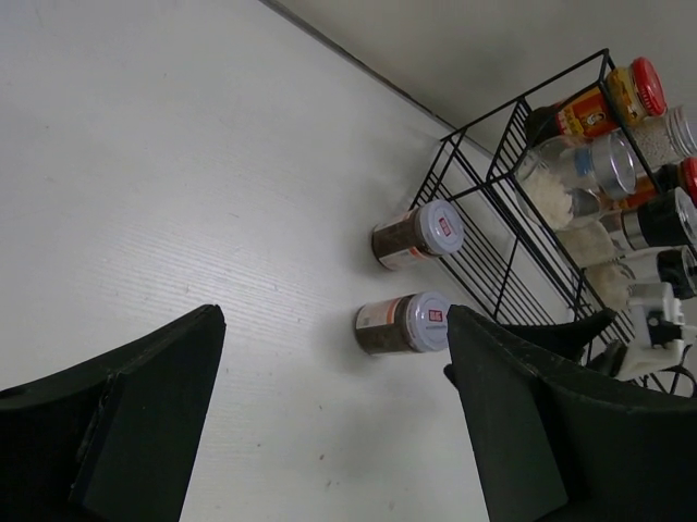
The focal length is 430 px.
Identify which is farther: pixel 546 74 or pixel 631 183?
pixel 546 74

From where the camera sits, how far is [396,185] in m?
0.577

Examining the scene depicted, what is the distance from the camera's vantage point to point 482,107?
67.6cm

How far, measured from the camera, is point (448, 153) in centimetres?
66.9

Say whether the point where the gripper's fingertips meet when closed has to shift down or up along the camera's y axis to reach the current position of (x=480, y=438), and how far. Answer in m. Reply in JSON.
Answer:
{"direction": "down", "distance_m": 0.030}

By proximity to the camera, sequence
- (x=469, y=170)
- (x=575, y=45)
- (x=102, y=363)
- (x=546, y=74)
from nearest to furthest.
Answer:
(x=102, y=363), (x=575, y=45), (x=546, y=74), (x=469, y=170)

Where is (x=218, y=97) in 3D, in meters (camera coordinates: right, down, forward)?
(-0.136, -0.174, 0.434)

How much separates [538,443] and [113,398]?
0.264 feet

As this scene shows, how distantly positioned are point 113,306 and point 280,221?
17.9 cm

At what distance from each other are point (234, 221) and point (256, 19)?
25.1 cm

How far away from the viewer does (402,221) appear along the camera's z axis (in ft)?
1.598

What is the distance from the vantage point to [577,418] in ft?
0.221

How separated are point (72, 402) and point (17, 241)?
12.25 inches

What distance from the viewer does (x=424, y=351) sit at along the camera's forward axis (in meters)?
0.419

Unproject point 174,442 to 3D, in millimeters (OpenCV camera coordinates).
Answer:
(-44, 44, 106)

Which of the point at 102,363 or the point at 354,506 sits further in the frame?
the point at 354,506

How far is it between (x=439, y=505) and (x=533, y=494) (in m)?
0.482

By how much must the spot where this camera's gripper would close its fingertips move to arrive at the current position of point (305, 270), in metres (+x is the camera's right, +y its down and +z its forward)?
(-0.043, -0.013, 0.306)

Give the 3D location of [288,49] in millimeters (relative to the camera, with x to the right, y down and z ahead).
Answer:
(-76, -260, 506)

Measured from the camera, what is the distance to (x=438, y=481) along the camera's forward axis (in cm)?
50.5

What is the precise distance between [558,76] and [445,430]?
479mm

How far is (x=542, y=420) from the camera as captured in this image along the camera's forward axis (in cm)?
7.9

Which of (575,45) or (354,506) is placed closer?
(354,506)

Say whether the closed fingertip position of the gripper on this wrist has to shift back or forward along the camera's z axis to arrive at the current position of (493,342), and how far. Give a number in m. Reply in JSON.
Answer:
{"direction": "back", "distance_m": 0.044}

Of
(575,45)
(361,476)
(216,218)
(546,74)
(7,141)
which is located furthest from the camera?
(546,74)

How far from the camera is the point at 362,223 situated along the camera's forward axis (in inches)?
20.56

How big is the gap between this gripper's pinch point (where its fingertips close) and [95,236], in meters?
0.276
